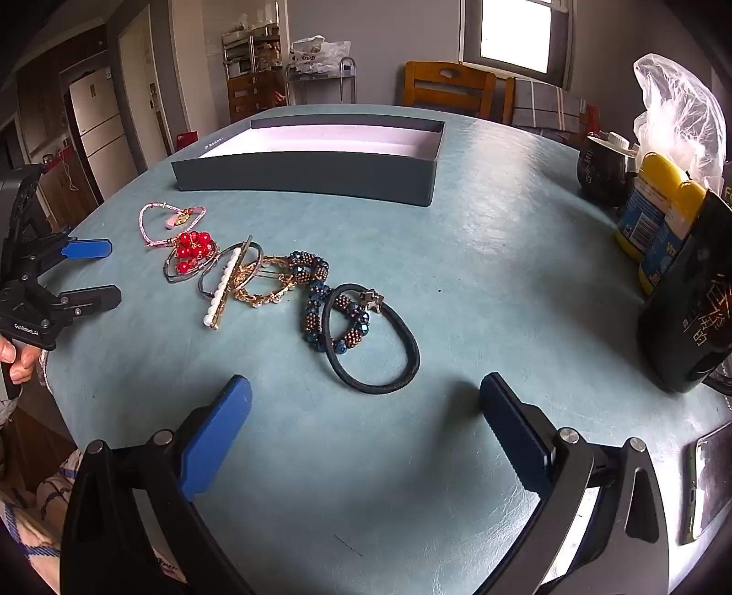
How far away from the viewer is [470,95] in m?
0.929

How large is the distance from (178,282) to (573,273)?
0.284 metres

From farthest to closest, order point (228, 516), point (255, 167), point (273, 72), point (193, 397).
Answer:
1. point (273, 72)
2. point (255, 167)
3. point (193, 397)
4. point (228, 516)

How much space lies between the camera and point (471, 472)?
0.090m

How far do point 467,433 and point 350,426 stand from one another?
0.159 feet

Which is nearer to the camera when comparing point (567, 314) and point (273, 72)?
point (567, 314)

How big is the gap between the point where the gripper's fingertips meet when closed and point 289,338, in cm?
4.2

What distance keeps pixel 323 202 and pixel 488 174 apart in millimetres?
191

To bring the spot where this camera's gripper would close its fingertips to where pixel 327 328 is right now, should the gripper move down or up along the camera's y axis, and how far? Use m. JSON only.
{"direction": "up", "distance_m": 0.024}

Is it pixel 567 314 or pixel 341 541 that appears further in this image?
pixel 567 314

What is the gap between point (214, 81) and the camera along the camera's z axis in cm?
166.4

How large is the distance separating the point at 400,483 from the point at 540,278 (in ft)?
0.493

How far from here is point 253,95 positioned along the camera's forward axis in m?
1.335

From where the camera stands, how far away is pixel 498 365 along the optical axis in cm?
12.1

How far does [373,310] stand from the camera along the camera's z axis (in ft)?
0.477

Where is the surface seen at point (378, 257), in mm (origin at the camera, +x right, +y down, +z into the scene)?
(10, -27, 174)

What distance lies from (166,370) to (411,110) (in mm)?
650

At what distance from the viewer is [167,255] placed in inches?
7.39

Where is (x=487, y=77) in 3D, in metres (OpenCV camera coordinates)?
(0.528, -0.941, 0.819)

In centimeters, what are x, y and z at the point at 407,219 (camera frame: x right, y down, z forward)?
(3.3, -6.0, 20.4)

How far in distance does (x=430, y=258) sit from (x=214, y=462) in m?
0.158

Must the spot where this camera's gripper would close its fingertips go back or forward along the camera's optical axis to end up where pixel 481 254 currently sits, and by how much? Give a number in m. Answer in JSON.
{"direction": "forward", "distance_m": 0.047}

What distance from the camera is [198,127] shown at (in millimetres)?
1789

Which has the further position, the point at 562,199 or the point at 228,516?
the point at 562,199

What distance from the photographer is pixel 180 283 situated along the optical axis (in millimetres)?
165

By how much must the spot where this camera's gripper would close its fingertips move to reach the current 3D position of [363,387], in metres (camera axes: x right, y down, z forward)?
(-0.001, 0.000, -0.015)

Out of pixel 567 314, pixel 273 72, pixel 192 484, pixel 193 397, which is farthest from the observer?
pixel 273 72
